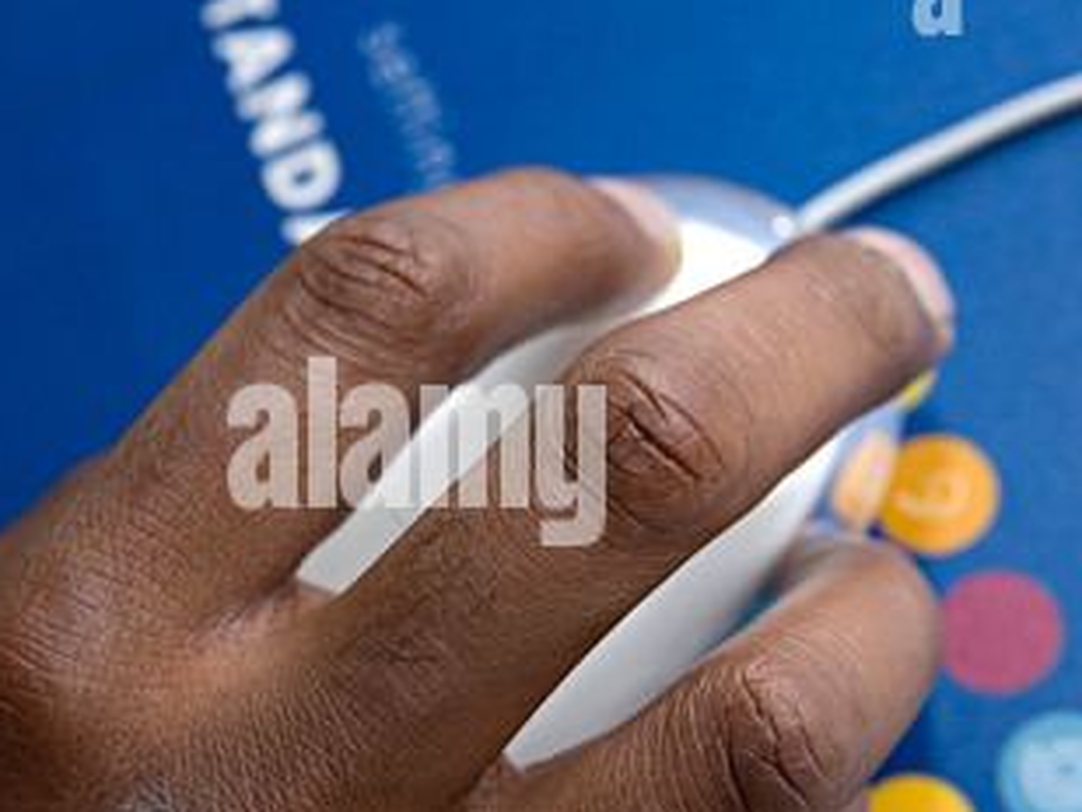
Please tell me the depth of the white computer mouse as seen from the camera. Use inches.
11.0 in
